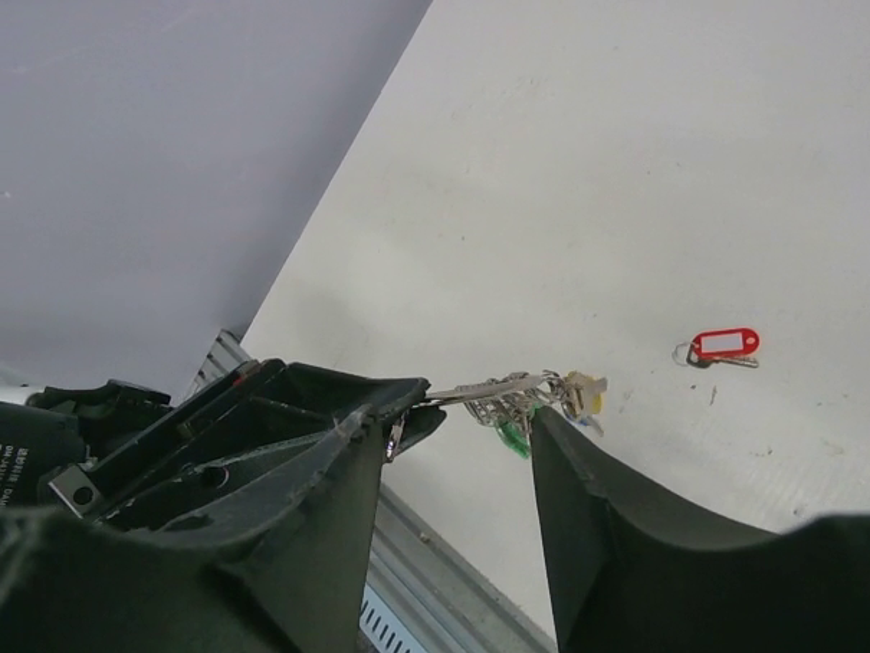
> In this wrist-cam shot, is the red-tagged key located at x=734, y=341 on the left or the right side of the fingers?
right
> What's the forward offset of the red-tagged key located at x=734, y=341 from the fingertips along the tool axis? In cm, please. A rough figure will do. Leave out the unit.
20
